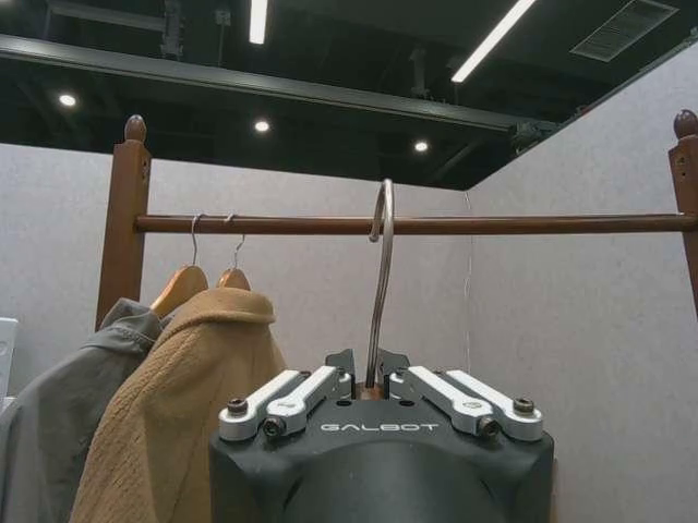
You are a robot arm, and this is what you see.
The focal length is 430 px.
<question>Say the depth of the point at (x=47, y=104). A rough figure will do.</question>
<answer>446 centimeters</answer>
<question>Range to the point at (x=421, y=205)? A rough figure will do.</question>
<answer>258 centimeters</answer>
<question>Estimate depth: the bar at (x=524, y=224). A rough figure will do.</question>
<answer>55 centimeters</answer>
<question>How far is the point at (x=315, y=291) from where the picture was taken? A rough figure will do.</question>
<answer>231 centimeters</answer>
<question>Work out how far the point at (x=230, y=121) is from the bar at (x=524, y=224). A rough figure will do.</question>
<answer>499 centimeters</answer>
